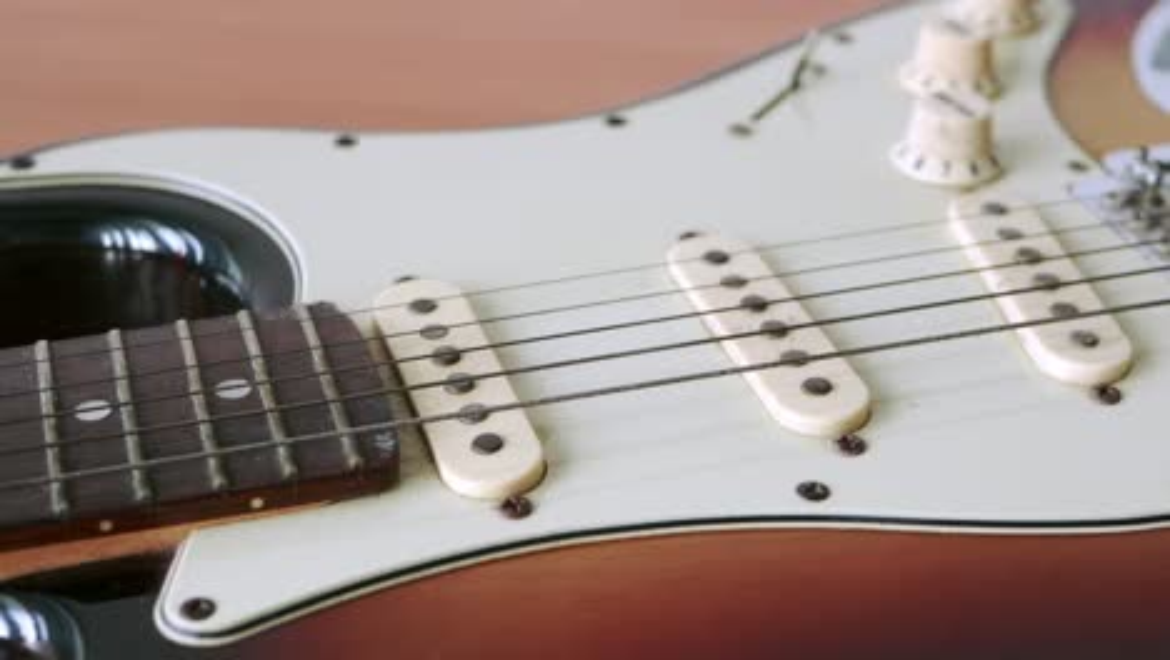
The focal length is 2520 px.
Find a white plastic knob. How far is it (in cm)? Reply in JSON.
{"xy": [948, 143], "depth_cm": 62.0}
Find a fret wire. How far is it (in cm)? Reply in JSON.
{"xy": [201, 406], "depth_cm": 51.7}
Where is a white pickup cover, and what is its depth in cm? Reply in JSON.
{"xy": [458, 366], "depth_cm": 54.3}
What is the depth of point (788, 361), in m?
0.549
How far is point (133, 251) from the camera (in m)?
0.590
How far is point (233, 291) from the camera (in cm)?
58.2
